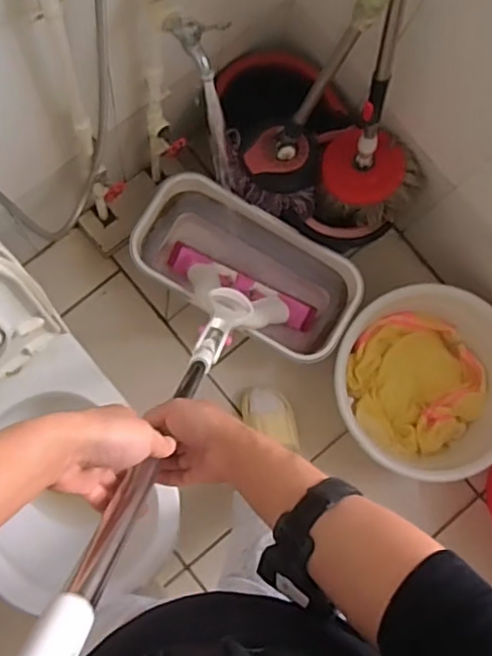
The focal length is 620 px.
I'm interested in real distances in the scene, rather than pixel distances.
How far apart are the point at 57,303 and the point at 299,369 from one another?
0.546 m

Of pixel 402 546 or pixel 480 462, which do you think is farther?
pixel 480 462

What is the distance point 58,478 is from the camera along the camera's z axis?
38.8cm

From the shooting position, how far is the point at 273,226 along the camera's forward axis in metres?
1.227

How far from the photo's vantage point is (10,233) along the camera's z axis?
1228mm

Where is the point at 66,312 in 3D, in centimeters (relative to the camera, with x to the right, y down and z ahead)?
(-38.7, -2.6, 130.0)

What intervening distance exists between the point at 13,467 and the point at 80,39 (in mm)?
653

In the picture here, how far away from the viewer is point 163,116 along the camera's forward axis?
1.072 m

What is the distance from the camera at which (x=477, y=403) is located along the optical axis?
1.283 meters

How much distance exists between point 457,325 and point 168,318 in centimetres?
58.6

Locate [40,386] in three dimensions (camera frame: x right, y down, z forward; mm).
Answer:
(-316, 94, 925)

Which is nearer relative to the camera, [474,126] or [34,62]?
[34,62]

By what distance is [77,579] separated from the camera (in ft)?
1.185

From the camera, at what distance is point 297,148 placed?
1.142 m

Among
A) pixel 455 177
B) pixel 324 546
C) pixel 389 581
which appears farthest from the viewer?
pixel 455 177

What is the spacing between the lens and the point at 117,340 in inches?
51.41

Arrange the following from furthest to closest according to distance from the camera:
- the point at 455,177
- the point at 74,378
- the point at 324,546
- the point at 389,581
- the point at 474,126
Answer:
the point at 455,177 > the point at 474,126 > the point at 74,378 > the point at 324,546 > the point at 389,581

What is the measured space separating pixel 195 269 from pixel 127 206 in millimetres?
220

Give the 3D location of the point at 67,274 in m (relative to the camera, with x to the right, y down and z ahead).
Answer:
(-0.384, -0.107, 1.302)

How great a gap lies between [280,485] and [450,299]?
36.36 inches

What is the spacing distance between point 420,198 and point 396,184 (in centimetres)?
9.5

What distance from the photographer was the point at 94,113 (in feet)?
3.048

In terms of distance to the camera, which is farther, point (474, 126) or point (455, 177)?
point (455, 177)
